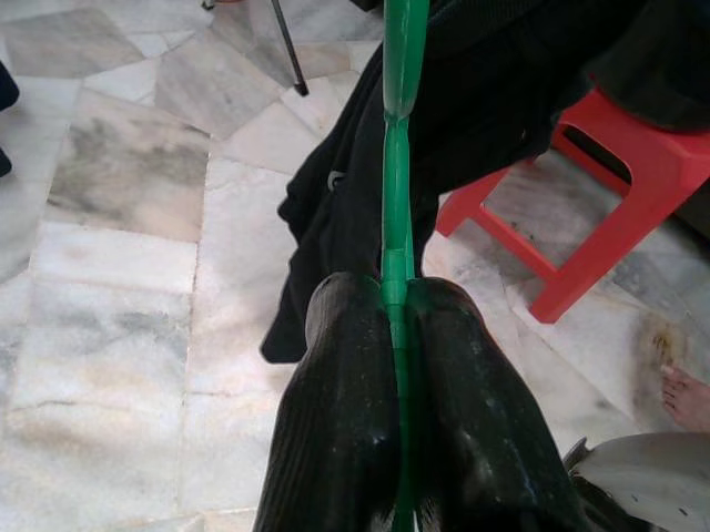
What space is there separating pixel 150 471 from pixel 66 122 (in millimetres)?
739

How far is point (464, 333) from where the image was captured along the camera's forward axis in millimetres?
67

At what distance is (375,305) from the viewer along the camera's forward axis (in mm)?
80

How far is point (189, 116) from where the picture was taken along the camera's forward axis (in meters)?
0.995

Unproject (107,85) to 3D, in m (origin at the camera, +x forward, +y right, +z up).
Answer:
(1.004, -0.568, 0.407)

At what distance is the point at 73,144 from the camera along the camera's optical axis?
92.2 centimetres

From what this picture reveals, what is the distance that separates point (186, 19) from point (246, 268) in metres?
0.733

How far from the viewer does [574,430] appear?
0.813 m

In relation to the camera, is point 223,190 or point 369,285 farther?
point 223,190

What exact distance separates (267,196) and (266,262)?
6.00 inches

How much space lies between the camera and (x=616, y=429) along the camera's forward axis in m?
0.823

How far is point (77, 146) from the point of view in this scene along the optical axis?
92.2cm

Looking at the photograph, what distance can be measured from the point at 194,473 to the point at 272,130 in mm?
709

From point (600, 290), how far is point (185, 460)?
869 millimetres

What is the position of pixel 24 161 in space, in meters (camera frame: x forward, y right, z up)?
(0.891, -0.668, 0.210)

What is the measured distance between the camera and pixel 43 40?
104.1 cm

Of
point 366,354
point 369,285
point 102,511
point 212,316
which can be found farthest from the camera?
point 212,316

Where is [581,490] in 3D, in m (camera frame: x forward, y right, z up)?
(0.381, 0.191, -0.192)

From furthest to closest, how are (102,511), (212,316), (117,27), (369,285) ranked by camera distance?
1. (117,27)
2. (212,316)
3. (102,511)
4. (369,285)

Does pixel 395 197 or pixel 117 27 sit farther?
pixel 117 27

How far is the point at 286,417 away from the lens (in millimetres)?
62

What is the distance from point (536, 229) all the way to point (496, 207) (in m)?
0.104

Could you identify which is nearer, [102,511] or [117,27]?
[102,511]
